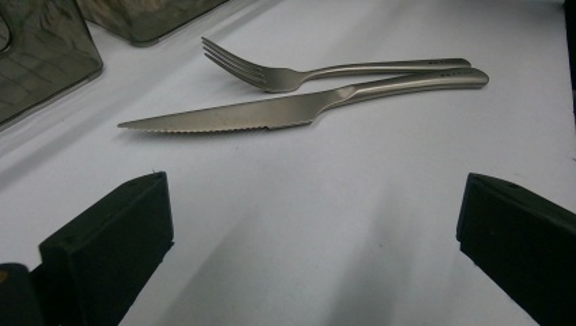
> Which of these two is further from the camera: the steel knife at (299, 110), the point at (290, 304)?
the steel knife at (299, 110)
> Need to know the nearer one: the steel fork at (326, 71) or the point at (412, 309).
the point at (412, 309)
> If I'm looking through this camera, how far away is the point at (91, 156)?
13.8 cm
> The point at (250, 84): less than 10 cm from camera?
nope
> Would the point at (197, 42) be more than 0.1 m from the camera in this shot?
yep
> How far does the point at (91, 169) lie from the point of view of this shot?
13.4 cm
